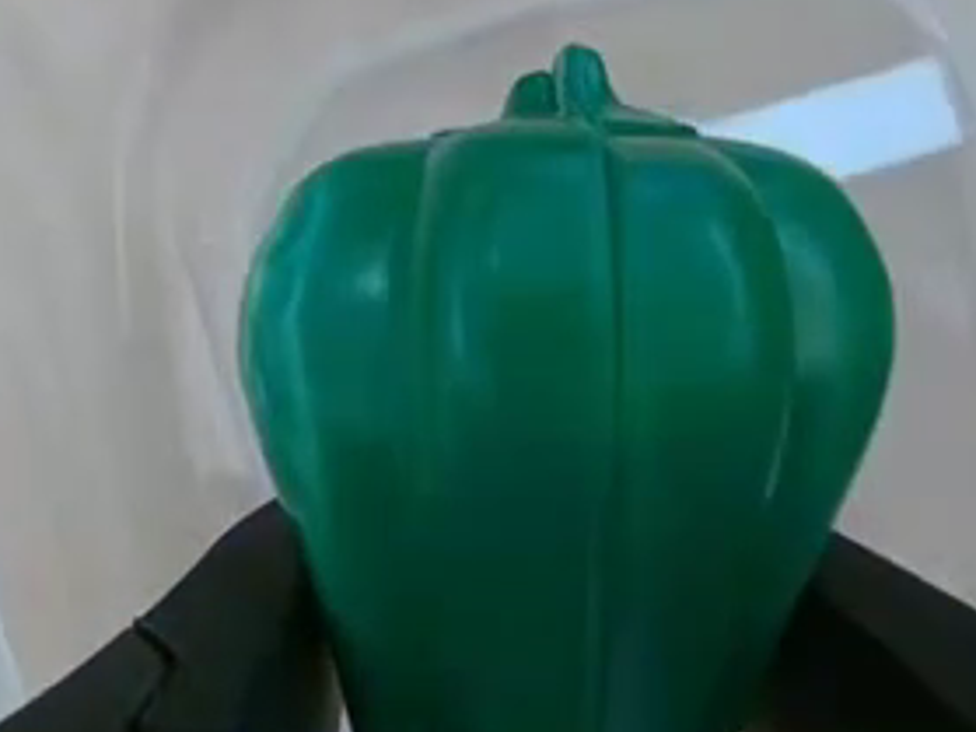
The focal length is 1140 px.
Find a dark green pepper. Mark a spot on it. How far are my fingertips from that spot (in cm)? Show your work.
Where the fingertips would meet: at (558, 551), depth ≈ 11.0 cm
Dark green pepper: at (571, 309), depth ≈ 8.1 cm
Ahead = object depth − fingertip depth = 8.1 − 11.0 = -2.9 cm
Right of the fingertips ≈ -0.2 cm
Down from the fingertips ≈ -2.2 cm
Straight-line distance = √(ahead² + right² + down²) = √((-2.9)² + (-0.2)² + (-2.2)²) = 3.6 cm
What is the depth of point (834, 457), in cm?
8.1
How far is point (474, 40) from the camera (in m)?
0.152
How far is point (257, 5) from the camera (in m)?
0.153
